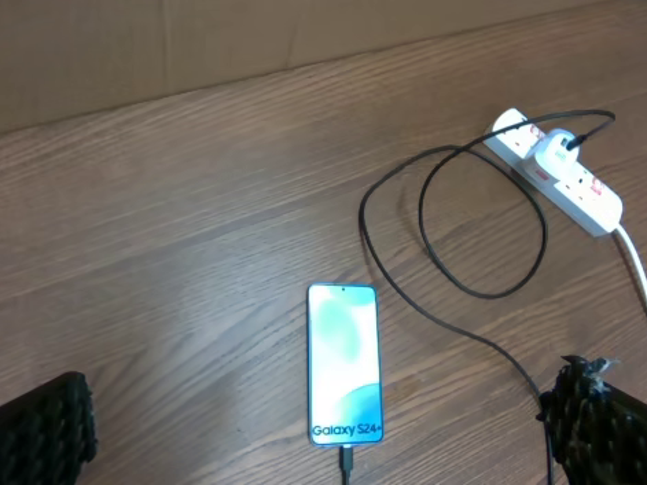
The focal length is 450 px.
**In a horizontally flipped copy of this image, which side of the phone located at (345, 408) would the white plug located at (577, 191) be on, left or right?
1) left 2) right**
1

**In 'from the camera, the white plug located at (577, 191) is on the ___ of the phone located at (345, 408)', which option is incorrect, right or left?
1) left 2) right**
1

